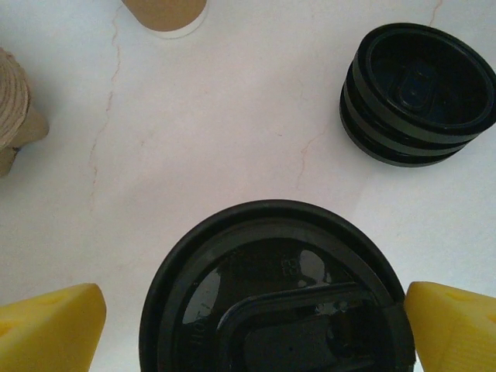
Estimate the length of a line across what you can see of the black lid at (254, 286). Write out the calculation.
Physical span ≈ 8.1 cm
Edges: (150, 286), (401, 286)
Span in pixels = 401 - 150 = 251 px
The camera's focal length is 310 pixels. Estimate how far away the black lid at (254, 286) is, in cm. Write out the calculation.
Distance from the camera = focal length × physical span / span in pixels = 310 × 8.1 / 251 = 10.0 cm
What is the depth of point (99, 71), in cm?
25.8
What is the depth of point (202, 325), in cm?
9.3
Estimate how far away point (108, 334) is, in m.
0.214
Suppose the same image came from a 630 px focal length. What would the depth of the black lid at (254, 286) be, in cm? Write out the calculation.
Distance from the camera = focal length × physical span / span in pixels = 630 × 8.1 / 251 = 20.3 cm
